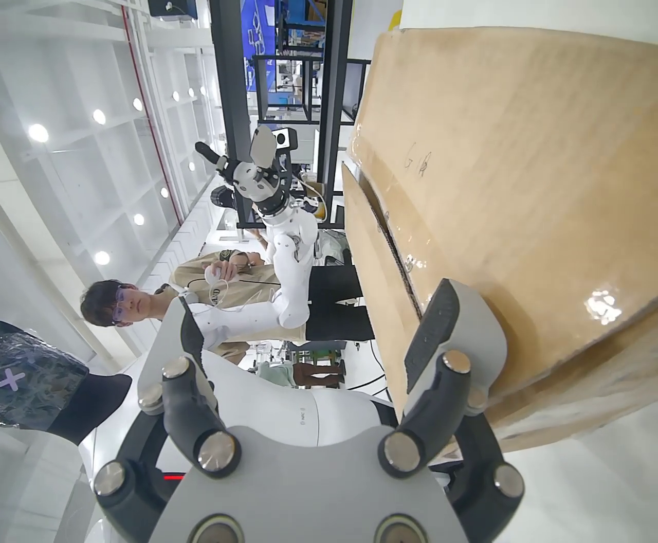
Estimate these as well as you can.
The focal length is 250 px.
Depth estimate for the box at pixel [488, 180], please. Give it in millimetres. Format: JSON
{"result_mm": 87}
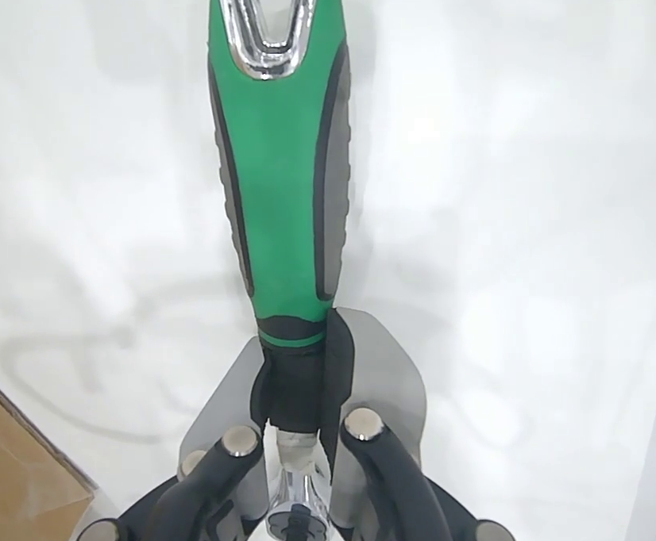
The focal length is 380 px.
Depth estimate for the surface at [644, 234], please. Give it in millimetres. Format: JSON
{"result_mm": 107}
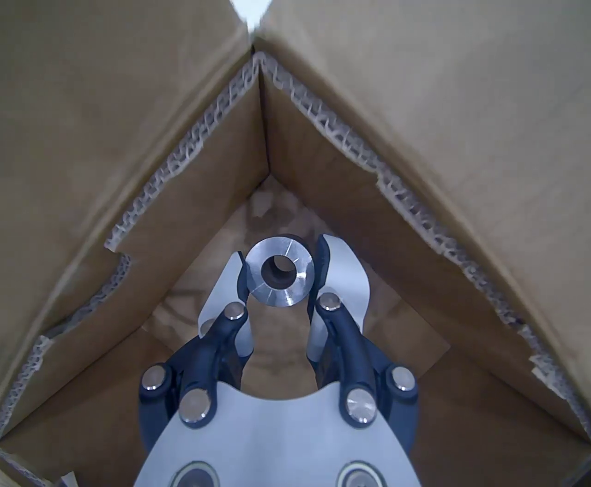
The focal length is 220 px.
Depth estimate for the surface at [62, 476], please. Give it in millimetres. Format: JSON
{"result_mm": 103}
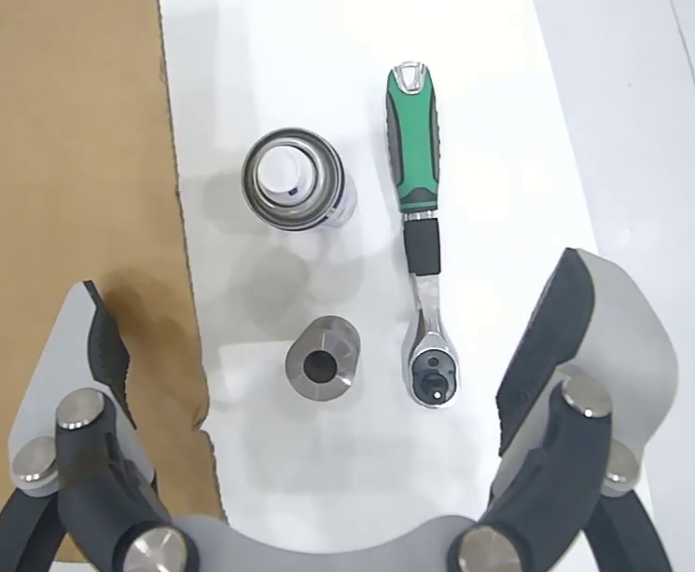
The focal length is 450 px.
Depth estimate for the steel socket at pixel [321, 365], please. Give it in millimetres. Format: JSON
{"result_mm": 242}
